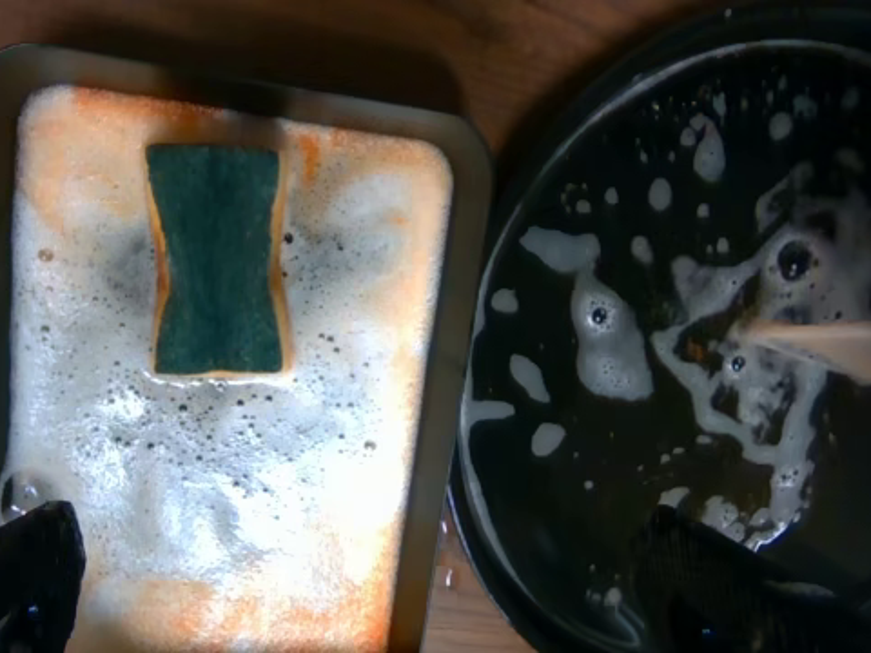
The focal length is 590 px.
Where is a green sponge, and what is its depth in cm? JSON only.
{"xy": [211, 180], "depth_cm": 21.5}
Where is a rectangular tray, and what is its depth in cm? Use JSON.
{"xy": [24, 69], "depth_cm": 20.8}
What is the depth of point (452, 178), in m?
0.249
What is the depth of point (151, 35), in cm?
23.1
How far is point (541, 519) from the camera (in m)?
0.294
